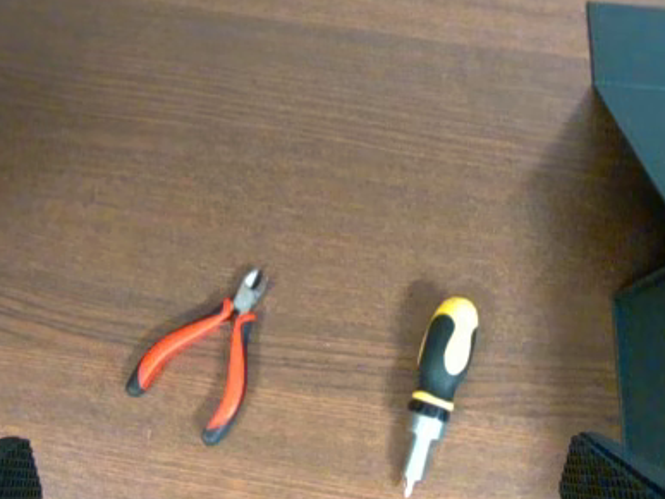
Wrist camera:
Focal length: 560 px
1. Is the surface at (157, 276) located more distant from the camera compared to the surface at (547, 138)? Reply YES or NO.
NO
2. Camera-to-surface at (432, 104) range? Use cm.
42.2cm
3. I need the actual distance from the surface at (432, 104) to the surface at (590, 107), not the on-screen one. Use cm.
11.9cm
